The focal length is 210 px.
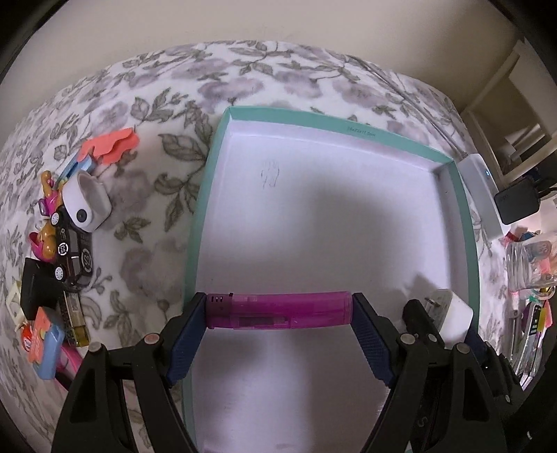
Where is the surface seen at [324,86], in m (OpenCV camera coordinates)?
(0.055, -0.179, 0.201)

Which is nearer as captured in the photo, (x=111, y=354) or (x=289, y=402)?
(x=111, y=354)

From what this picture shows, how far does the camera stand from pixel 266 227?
0.15 m

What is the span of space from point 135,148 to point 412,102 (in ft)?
1.18

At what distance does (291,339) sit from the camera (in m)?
0.13

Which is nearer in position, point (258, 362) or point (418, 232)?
point (258, 362)

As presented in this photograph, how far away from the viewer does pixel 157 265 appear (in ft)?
0.45

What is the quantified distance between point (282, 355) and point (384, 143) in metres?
0.19

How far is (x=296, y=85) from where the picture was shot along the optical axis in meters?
0.20

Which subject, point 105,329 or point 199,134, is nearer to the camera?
point 105,329

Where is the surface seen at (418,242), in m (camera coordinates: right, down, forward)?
(0.122, 0.003, 0.156)

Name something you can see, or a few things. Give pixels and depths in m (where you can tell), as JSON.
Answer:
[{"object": "white ring-shaped case", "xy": [87, 202]}, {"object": "purple lighter", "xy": [278, 310], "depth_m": 0.098}, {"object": "toy car", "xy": [73, 251]}, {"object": "adapter", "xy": [456, 320]}]

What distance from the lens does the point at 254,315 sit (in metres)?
0.10

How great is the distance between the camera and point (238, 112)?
14.6 cm

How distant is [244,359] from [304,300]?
0.06 meters

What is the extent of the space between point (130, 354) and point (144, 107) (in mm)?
246

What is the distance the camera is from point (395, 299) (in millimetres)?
141

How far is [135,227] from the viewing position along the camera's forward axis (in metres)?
0.14
